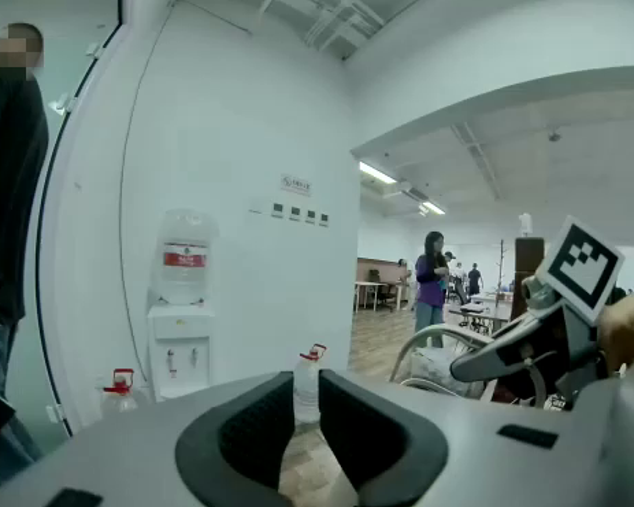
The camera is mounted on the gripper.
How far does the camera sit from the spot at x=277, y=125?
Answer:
~129.8cm
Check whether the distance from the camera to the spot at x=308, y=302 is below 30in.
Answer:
no
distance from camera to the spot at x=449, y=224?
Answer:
~494.0cm
